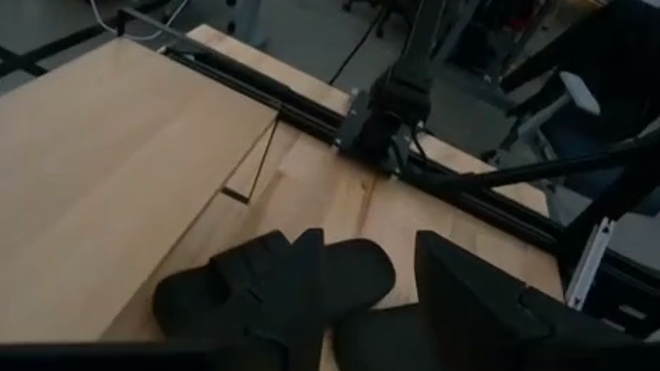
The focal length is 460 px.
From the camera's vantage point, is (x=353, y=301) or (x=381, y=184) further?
(x=381, y=184)

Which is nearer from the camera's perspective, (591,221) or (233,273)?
(233,273)

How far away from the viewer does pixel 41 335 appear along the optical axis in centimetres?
26.3

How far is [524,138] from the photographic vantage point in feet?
7.295

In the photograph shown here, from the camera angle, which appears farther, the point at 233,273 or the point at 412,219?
the point at 412,219

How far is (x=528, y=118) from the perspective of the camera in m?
2.199

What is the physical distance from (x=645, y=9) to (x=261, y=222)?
7.182ft

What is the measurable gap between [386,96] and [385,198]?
0.158m

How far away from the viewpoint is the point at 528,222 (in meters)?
0.785

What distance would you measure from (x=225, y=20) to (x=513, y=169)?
2.499 meters

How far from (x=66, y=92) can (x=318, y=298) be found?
41.5cm

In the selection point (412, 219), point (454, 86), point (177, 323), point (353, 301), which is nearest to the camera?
point (177, 323)

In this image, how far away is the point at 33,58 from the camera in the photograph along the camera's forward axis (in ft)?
6.412

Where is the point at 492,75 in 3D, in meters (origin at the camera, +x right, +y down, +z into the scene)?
(1.120, -0.763, 3.121)

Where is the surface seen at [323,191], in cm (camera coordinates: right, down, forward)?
(-0.9, 0.9, 67.6)

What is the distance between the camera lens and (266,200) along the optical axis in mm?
619

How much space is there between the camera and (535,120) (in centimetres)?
209.8

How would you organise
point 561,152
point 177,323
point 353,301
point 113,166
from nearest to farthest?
point 113,166 → point 177,323 → point 353,301 → point 561,152

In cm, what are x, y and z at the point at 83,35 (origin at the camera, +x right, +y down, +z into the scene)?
(-120.8, -73.3, 220.0)

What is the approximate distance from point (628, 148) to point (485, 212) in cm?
22.9

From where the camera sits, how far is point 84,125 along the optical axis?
390 mm

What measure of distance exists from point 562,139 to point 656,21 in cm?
64.3

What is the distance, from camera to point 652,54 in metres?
1.936
